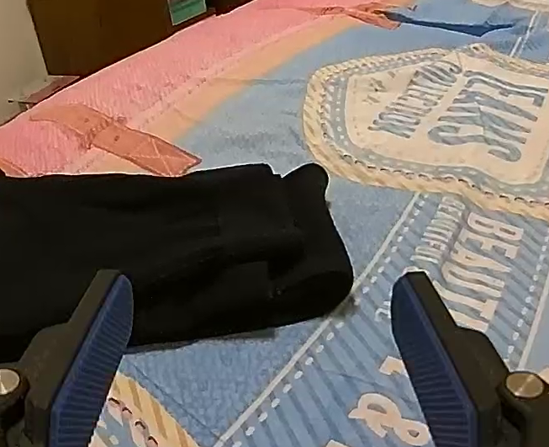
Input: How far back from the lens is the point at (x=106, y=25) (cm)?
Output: 178.3
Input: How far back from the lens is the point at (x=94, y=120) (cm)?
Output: 55.5
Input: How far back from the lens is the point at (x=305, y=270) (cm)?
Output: 32.6
